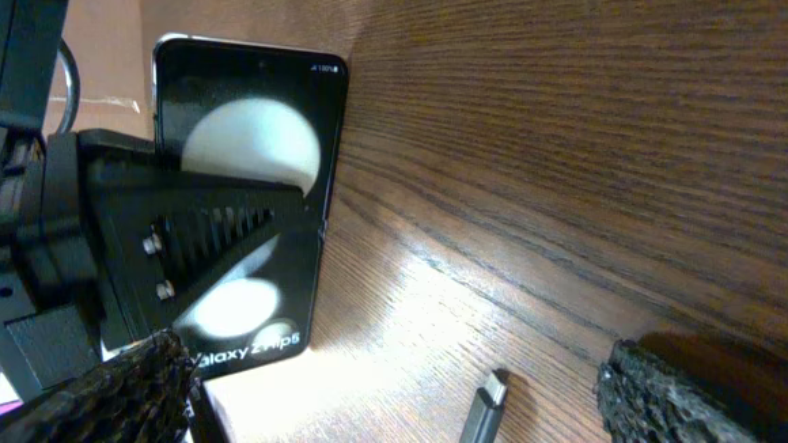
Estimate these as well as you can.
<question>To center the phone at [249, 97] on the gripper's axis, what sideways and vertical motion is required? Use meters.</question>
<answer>left by 0.059 / up by 0.036</answer>
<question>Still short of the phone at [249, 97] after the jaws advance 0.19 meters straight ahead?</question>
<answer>Nope</answer>
